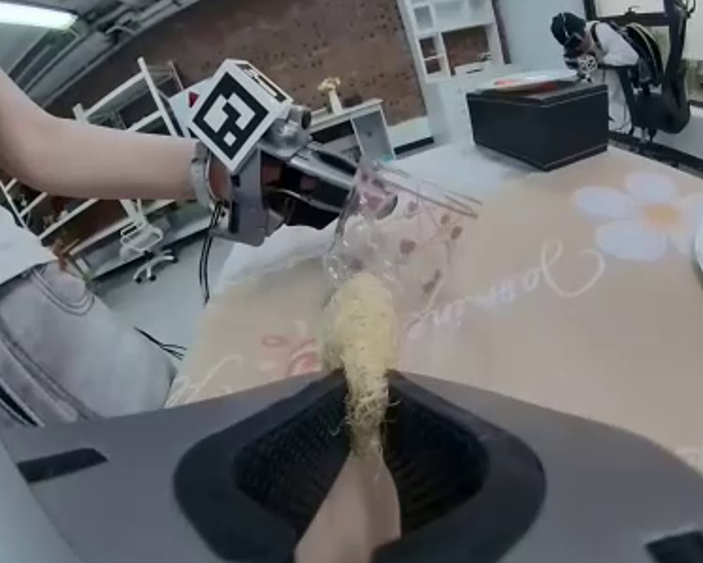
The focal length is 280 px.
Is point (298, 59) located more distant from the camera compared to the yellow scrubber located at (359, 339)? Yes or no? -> yes
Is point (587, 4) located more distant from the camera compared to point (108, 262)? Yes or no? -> no
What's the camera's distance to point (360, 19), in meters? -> approximately 2.15 m
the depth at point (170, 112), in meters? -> approximately 2.16 m
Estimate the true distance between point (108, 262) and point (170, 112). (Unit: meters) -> approximately 2.11 m
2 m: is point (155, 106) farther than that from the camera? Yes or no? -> yes
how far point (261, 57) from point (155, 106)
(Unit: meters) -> approximately 1.30 m
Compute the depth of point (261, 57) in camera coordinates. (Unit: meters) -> approximately 2.31 m
